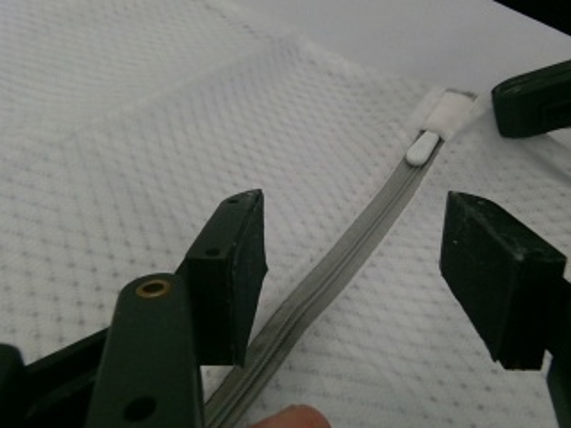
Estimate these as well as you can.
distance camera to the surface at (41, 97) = 0.19 meters
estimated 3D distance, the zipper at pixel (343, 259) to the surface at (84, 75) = 0.16 meters
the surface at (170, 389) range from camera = 0.05 meters
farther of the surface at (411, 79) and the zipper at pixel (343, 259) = The surface at (411, 79)
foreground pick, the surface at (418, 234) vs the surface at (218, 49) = The surface at (418, 234)
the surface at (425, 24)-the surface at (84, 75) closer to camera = The surface at (84, 75)
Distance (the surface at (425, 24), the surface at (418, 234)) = 0.21 meters
